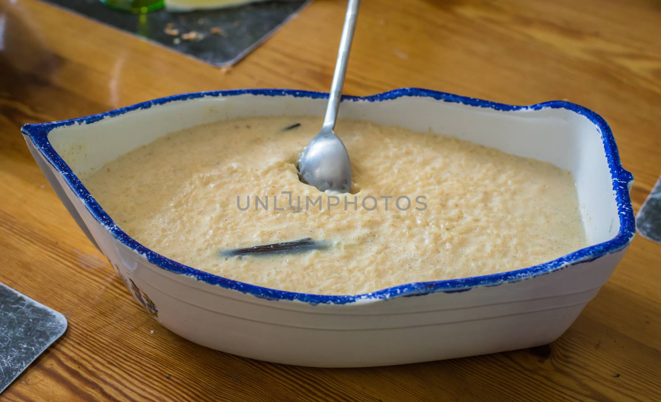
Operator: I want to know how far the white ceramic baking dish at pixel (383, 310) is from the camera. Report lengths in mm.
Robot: 489 millimeters
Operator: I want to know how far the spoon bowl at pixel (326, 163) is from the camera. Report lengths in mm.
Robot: 597 millimeters
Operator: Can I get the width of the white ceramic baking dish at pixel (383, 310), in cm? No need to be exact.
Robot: 15 centimeters
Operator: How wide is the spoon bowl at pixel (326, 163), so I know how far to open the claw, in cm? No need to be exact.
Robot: 3 centimeters
